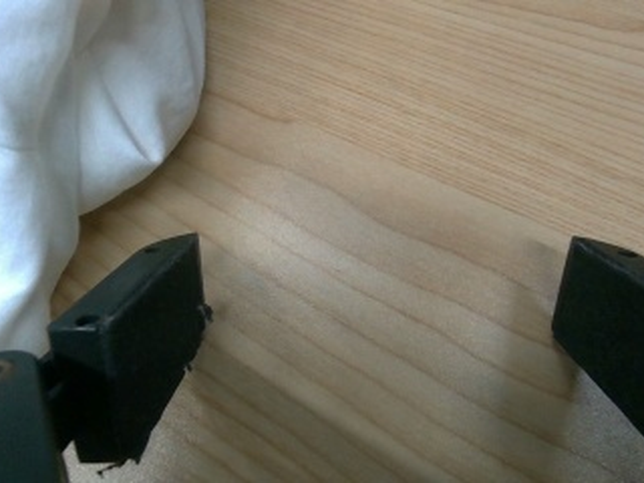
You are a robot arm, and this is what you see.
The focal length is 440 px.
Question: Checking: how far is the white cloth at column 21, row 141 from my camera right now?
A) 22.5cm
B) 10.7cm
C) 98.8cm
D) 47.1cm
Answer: B)

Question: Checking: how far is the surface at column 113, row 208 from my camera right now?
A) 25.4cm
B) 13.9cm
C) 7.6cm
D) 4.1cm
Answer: B)

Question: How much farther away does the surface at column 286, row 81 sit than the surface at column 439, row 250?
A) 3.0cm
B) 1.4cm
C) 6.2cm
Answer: A)

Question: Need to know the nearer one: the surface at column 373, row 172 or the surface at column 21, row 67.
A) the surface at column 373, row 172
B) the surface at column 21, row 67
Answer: B)

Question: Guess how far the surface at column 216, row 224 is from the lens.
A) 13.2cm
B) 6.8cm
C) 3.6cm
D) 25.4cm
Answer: A)

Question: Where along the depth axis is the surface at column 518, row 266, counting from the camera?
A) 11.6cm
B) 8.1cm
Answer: A)

